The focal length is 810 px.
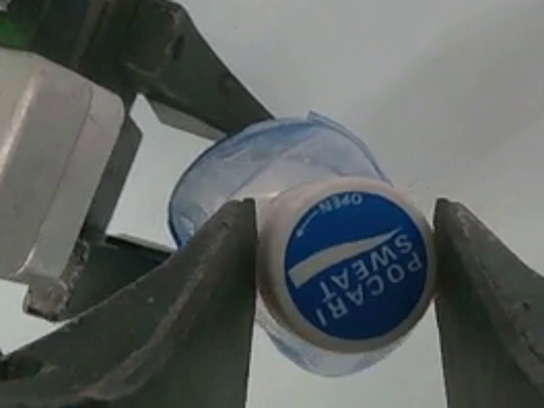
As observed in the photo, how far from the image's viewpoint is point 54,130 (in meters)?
0.16

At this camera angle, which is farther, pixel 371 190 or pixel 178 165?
pixel 178 165

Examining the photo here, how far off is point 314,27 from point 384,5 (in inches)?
1.79

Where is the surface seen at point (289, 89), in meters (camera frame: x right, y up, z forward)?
(0.011, 0.069, 0.482)

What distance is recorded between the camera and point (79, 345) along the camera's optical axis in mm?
86

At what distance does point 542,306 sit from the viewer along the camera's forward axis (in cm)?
9.3

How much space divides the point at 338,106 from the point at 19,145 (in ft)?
1.10

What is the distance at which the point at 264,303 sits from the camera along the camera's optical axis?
136 millimetres

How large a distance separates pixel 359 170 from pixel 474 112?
287 millimetres

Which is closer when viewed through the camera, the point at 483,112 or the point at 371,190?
the point at 371,190

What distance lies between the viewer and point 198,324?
95mm

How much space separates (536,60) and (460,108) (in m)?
0.05

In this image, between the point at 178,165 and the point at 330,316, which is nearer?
the point at 330,316

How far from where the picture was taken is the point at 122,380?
0.244ft

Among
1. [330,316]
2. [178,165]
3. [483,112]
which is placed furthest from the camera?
[178,165]

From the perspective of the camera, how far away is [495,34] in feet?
1.52

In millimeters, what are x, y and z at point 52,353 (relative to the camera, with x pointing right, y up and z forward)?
(-22, -15, 84)

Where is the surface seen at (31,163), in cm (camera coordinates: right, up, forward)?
(-4.4, 0.8, 15.5)

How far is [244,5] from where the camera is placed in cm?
50.8

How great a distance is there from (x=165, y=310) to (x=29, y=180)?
7.1 centimetres

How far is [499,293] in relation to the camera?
0.318ft

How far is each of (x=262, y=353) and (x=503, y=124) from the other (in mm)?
183

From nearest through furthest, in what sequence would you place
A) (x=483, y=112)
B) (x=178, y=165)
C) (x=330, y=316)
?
1. (x=330, y=316)
2. (x=483, y=112)
3. (x=178, y=165)
